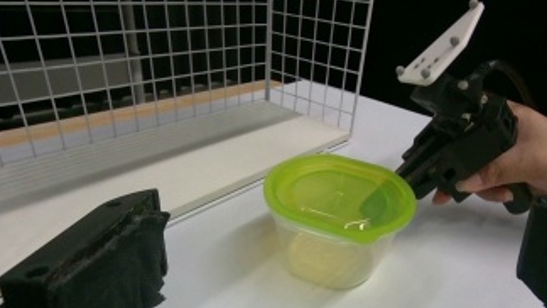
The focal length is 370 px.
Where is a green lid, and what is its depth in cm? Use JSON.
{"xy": [333, 193], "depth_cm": 30.2}
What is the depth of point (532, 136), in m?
0.28
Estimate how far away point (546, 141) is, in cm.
28.1
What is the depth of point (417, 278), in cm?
27.7
